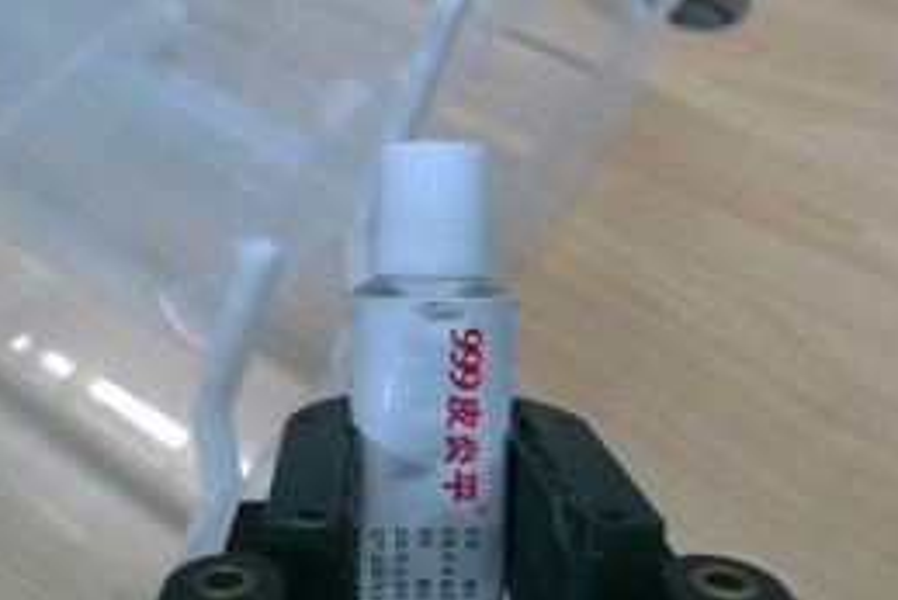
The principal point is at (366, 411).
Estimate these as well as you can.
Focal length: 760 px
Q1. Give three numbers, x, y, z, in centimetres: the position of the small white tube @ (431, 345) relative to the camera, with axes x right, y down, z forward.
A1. (0.8, -0.8, 8.9)

